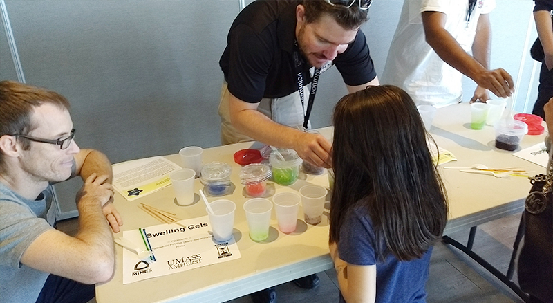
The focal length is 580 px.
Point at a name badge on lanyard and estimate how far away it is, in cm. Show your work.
Position in the image: (301, 83)
Edge pixels: (296, 40), (306, 129)
Size in the image = √((306 − 296)² + (129 − 40)²) = 90 px
True size ≈ 26.0 cm
Depth = focal length × true size ÷ size in the image = 580 × 26.0 ÷ 90 = 167.6 cm
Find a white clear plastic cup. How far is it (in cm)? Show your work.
Position in the image: (258, 217)
Edge pixels: (258, 198), (259, 240)
Size in the image = √((259 − 258)² + (240 − 198)²) = 42 px
True size ≈ 9.4 cm
Depth = focal length × true size ÷ size in the image = 580 × 9.4 ÷ 42 = 129.8 cm
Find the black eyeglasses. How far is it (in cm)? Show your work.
Position in the image: (56, 142)
Edge pixels: (12, 135), (72, 139)
Size in the image = √((72 − 12)² + (139 − 135)²) = 60 px
True size ≈ 14.2 cm
Depth = focal length × true size ÷ size in the image = 580 × 14.2 ÷ 60 = 137.3 cm
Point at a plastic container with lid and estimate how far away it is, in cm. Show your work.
Position in the image: (285, 167)
Edge pixels: (285, 149), (285, 185)
Size in the image = 185 − 149 = 36 px
True size ≈ 9.2 cm
Depth = focal length × true size ÷ size in the image = 580 × 9.2 ÷ 36 = 148.2 cm
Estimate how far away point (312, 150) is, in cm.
140.1
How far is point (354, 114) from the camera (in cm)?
117.2
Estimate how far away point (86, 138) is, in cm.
232.6
